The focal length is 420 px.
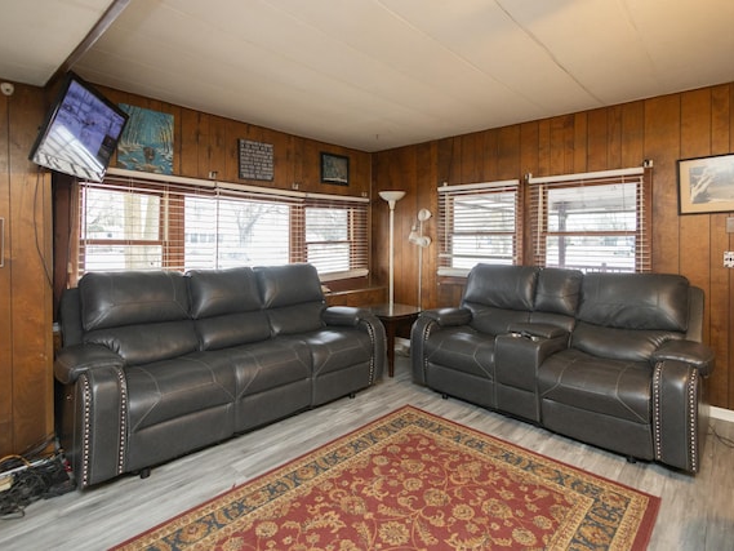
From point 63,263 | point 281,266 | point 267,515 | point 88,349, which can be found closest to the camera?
point 267,515

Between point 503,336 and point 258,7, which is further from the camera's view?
point 503,336

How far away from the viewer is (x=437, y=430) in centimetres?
289

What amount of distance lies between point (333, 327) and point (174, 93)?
2.26m

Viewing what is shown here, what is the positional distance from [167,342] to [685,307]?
3.58 metres

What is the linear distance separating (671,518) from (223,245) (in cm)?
365

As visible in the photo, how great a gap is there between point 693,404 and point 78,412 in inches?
127

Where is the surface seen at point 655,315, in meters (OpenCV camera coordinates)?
(2.04, 0.28, 2.93)

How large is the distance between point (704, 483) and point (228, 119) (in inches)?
169

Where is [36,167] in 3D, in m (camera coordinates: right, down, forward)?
(-1.98, -0.65, 2.50)

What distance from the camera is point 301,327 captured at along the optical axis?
141 inches

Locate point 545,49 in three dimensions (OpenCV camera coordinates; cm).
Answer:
(108, -137, 252)

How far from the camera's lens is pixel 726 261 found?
306cm

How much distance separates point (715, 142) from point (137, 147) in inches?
171

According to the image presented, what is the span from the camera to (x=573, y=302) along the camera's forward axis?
3373mm

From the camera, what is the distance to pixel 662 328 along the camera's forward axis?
9.53 ft

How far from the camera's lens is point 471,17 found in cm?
217

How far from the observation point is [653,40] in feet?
7.85

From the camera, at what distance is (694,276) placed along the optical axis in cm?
320

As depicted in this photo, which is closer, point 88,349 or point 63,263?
point 88,349

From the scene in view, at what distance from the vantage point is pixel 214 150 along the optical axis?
12.2 feet

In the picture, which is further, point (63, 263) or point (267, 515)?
point (63, 263)

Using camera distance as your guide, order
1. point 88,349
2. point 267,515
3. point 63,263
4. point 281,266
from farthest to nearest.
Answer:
point 281,266 → point 63,263 → point 88,349 → point 267,515
